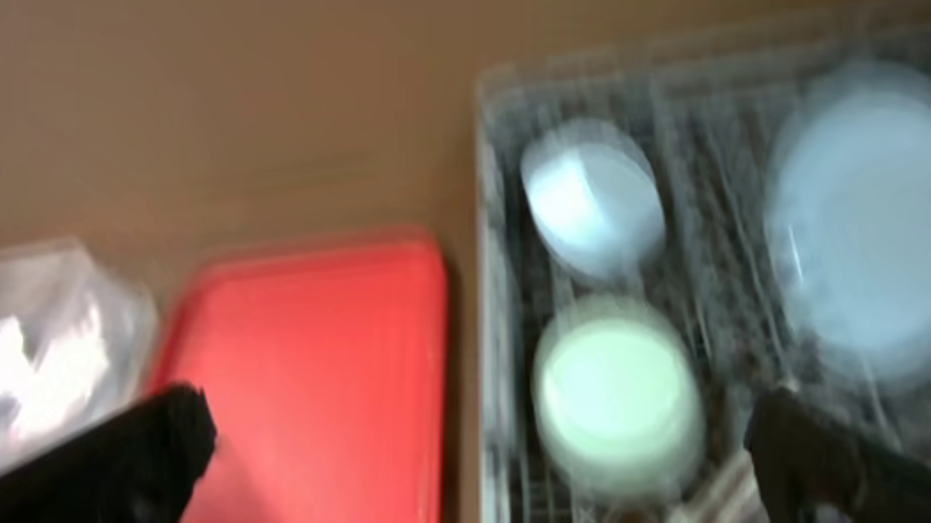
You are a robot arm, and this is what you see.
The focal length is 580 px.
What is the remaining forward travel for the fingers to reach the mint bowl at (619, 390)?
21.8 cm.
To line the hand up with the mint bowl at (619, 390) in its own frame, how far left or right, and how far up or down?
Right: 9.2 cm, down: 19.6 cm.
